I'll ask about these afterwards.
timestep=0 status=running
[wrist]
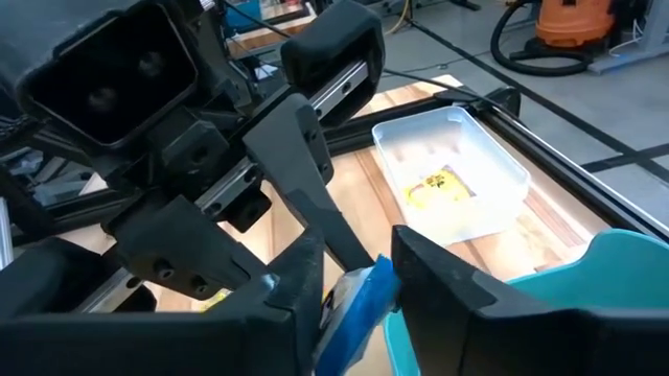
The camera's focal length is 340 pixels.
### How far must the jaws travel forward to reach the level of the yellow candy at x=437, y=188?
~29.9 cm

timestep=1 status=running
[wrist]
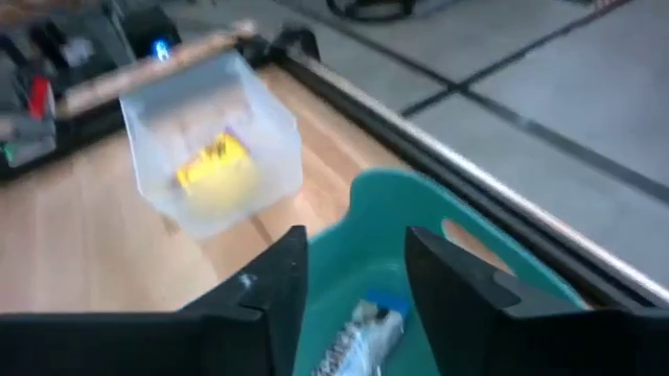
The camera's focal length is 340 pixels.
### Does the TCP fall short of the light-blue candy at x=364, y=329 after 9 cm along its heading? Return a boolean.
false

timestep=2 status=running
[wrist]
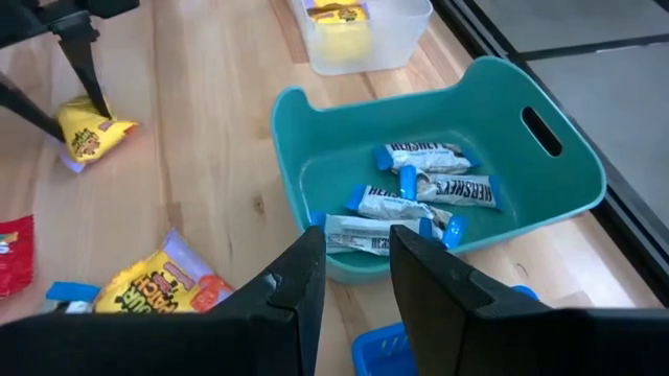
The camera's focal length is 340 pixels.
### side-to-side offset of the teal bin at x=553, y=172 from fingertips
15.2 cm to the right

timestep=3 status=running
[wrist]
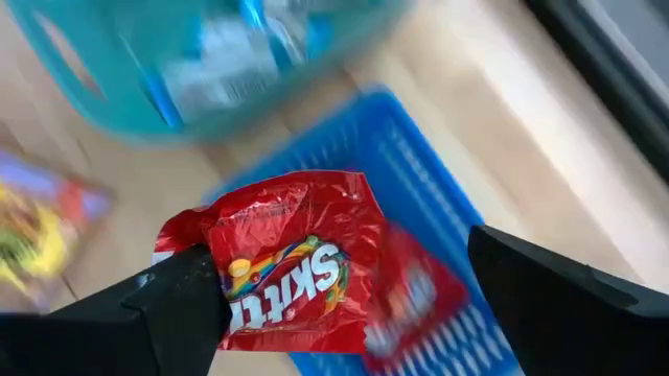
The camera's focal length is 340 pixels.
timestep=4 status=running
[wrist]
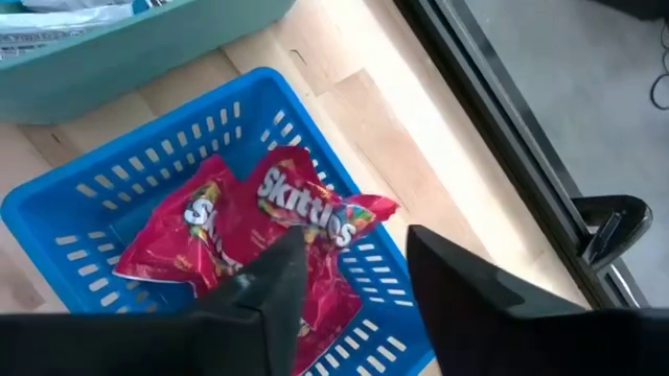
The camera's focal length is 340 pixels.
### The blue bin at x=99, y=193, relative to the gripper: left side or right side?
left

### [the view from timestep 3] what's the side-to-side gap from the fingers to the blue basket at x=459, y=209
5.3 cm to the right

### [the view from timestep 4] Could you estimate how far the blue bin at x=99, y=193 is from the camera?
~14.3 cm

